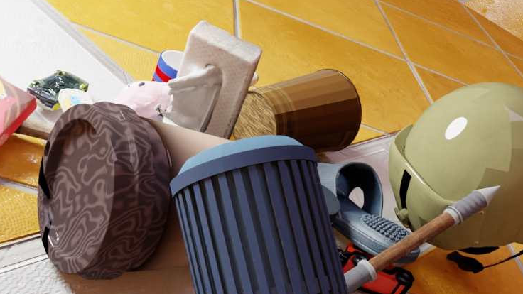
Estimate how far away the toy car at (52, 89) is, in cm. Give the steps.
Edge pixels: (39, 102), (81, 78)
Actual size ~ 6.5 cm
Size in pixels = sqrt((81 - 39)**2 + (102 - 78)**2) = 48 px
Focal length ~ 650 px
Distance from the camera = focal length * actual size / size in pixels = 650 * 6.5 / 48 = 88.0 cm
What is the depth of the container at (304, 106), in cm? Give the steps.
Edge pixels: (237, 116), (361, 116)
Actual size ~ 18.9 cm
Size in pixels = 361 - 237 = 124 px
Distance from the camera = focal length * actual size / size in pixels = 650 * 18.9 / 124 = 99.1 cm
